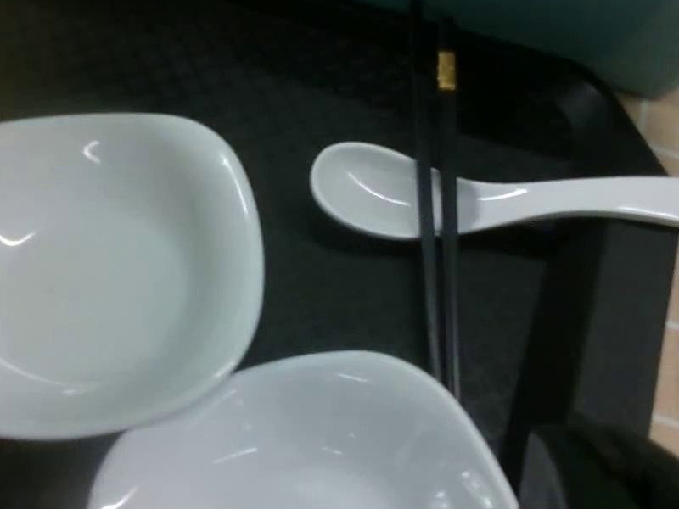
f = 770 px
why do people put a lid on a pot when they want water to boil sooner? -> the lid traps heat and steam so the water warms up faster.
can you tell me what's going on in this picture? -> a dark tray holds two glossy white dishes, a white spoon and a pair of black chopsticks laid across the spoon. some tan tiles show past the right edge of the tray, and there's something teal at the top.
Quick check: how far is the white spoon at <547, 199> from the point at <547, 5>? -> My estimate is 89 millimeters.
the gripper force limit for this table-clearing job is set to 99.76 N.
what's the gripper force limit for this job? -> it's set to 99.76 N.
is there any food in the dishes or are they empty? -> the parts of both dishes in view look empty.
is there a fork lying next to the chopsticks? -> no, there's no fork in view.
